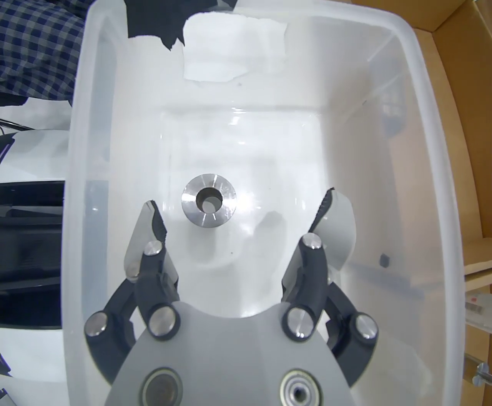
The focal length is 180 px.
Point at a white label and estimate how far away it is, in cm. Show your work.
Location: (230, 50)
Edges: (184, 45), (285, 49)
Size in the image = sqrt((285 - 184)**2 + (49 - 45)**2) = 101 px
Real size ~ 7.0 cm
Distance = focal length * real size / size in the image = 180 * 7.0 / 101 = 12.5 cm
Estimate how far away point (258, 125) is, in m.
0.192
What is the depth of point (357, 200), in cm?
15.6
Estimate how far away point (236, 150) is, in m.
0.187
